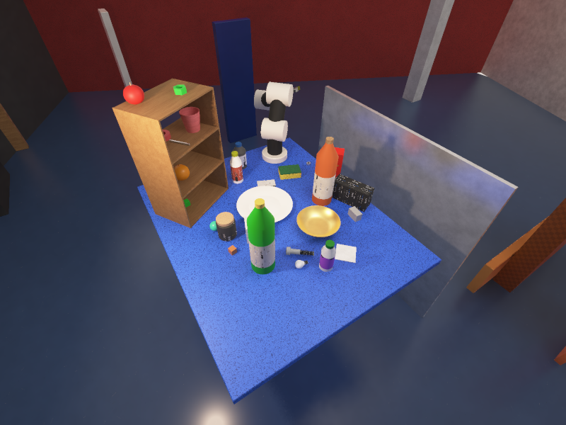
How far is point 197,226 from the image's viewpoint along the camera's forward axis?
1221mm

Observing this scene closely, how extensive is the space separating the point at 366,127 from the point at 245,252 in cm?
90.9

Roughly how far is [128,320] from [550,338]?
7.703ft

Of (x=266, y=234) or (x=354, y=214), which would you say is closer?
(x=266, y=234)

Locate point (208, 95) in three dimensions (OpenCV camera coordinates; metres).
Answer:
(-0.276, -0.430, 1.094)

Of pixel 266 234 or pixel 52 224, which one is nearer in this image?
pixel 266 234

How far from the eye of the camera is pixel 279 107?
1423 mm

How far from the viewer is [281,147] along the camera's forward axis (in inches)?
60.14

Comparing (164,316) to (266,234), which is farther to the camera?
(164,316)

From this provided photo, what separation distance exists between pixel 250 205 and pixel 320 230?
1.083ft

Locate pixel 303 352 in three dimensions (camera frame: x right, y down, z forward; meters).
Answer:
(0.061, 0.409, 0.866)

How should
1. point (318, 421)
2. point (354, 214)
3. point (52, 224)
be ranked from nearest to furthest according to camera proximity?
point (354, 214)
point (318, 421)
point (52, 224)

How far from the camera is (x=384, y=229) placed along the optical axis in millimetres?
1221

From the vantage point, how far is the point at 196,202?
1318 mm

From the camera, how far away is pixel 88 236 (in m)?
2.12

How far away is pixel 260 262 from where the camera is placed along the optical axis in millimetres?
1007

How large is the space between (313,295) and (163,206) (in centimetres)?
68.8

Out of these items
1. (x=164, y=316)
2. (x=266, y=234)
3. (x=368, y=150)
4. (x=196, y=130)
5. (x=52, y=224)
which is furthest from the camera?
(x=52, y=224)

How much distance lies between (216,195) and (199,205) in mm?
94

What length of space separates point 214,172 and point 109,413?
1203mm

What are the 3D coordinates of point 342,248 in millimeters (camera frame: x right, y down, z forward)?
(228, 138, 1143)

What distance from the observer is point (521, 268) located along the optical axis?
1.71 metres

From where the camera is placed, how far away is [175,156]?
102.5 centimetres
